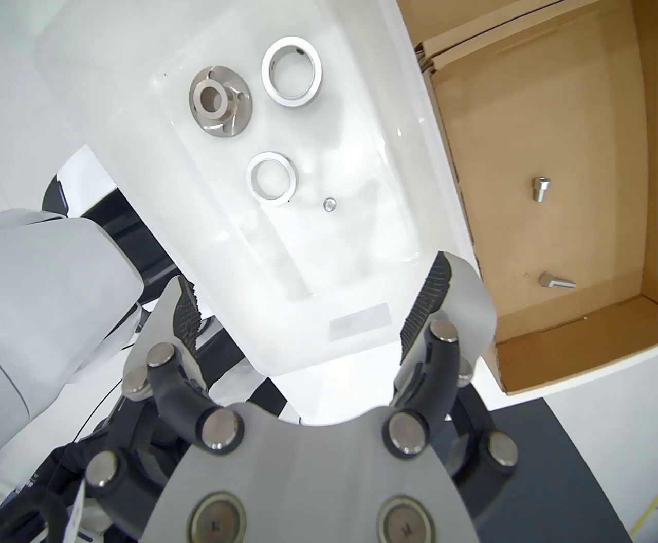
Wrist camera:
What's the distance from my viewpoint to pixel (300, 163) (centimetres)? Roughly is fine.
23 centimetres
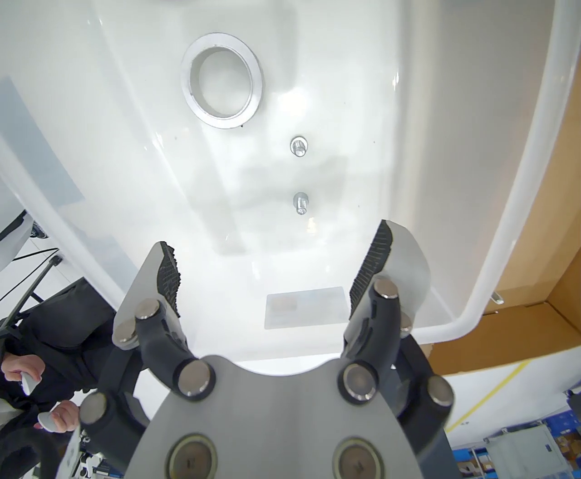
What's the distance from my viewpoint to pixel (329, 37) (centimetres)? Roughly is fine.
12 centimetres
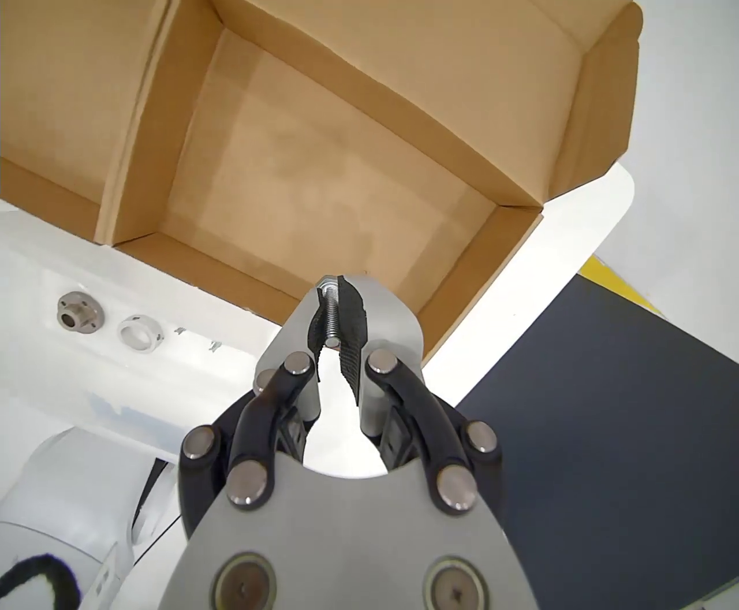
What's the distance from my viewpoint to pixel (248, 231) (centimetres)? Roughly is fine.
30 centimetres
